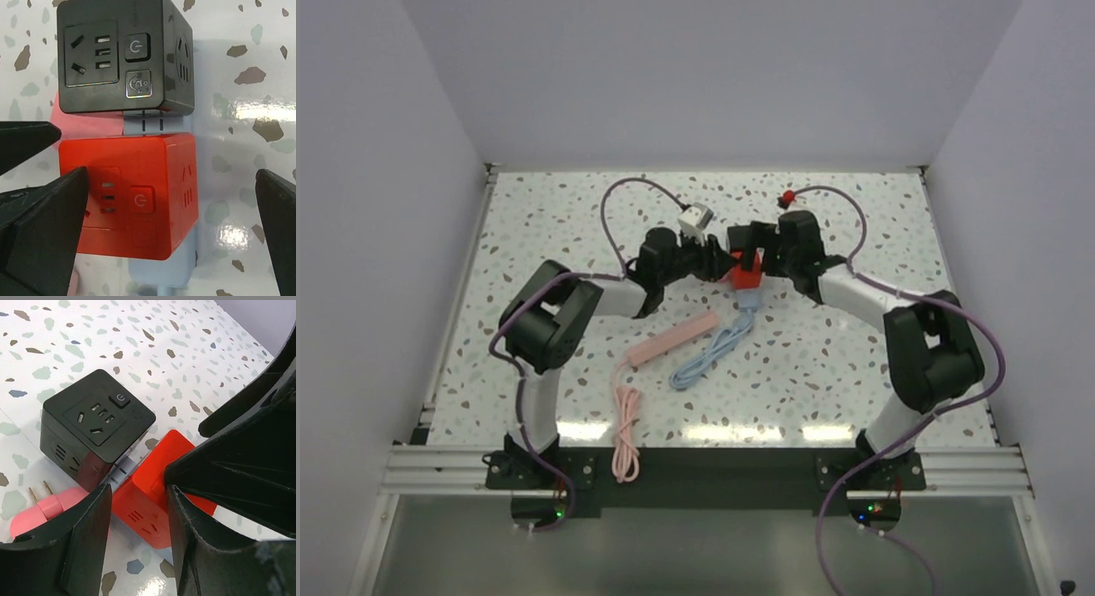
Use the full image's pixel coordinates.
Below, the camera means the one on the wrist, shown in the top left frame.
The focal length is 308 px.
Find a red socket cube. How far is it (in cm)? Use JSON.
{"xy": [127, 199], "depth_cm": 14.6}
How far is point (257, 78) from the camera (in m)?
0.21
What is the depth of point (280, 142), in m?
0.21
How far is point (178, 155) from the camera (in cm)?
15.8
